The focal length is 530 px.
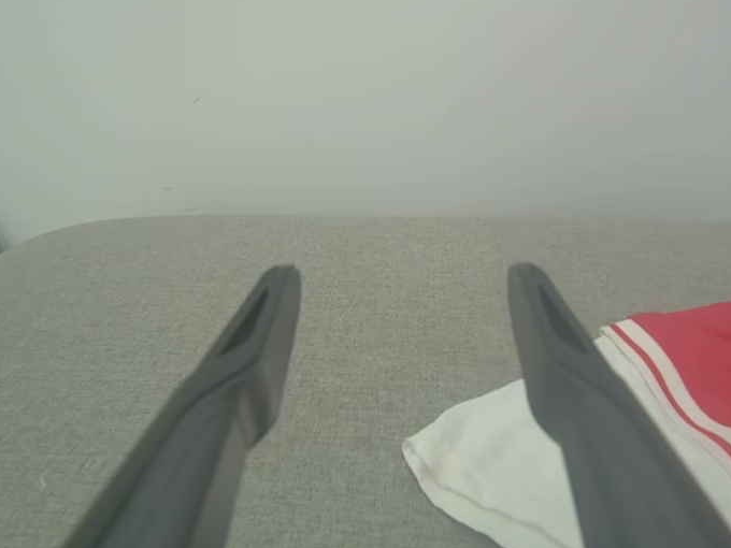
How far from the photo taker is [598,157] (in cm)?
55.7

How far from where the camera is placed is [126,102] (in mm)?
618

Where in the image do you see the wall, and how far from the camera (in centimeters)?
(491, 34), 50.9 centimeters

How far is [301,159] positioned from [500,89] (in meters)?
0.240

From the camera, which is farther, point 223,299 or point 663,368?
point 223,299

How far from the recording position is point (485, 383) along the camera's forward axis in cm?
25.4

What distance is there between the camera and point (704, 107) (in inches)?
20.02

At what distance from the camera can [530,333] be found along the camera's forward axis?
0.087 m

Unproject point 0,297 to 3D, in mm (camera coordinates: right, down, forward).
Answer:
(-242, 15, 373)

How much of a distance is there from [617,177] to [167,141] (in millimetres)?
525

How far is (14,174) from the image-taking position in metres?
0.702

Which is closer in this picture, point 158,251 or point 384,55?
point 158,251

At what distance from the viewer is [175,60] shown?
0.581m

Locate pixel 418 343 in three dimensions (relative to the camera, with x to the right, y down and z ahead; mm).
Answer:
(29, 37, 284)

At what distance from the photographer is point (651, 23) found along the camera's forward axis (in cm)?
47.4

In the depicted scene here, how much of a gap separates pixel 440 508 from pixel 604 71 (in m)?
0.478

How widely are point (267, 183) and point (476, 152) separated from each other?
0.835ft

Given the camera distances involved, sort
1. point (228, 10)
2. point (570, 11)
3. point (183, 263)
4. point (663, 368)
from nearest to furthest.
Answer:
point (663, 368) < point (183, 263) < point (570, 11) < point (228, 10)
